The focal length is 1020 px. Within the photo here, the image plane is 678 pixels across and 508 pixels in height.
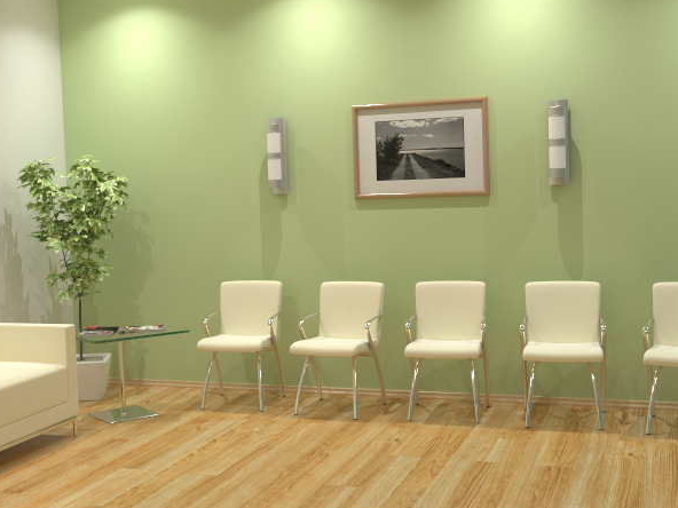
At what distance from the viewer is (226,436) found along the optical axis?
21.5 ft

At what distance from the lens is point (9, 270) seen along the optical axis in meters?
7.62

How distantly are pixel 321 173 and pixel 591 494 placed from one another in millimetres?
3359

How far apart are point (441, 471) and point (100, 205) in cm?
354

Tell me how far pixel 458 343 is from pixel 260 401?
4.81 ft

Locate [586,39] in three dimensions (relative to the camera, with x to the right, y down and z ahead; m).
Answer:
(1.68, -1.46, 7.03)

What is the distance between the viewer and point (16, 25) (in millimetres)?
7722

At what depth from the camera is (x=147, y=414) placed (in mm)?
7157

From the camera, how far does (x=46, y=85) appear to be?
8101mm

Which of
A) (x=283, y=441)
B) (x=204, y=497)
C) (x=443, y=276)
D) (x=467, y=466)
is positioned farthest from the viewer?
(x=443, y=276)

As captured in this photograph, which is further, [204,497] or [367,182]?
[367,182]

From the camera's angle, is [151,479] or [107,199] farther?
[107,199]

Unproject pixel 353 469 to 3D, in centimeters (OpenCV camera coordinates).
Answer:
(8, 121, 574)

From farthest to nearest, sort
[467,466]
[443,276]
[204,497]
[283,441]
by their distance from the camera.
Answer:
[443,276]
[283,441]
[467,466]
[204,497]

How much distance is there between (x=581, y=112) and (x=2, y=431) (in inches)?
170

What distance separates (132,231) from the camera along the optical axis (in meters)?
8.22

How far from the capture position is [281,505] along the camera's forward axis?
5127 mm

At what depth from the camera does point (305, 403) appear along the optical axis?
748 cm

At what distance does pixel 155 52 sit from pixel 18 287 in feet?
7.08

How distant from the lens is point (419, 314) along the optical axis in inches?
287

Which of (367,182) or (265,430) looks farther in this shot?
(367,182)

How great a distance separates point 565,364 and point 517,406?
447mm

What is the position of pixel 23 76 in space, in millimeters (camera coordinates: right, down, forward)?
(-2478, -1400, 7802)
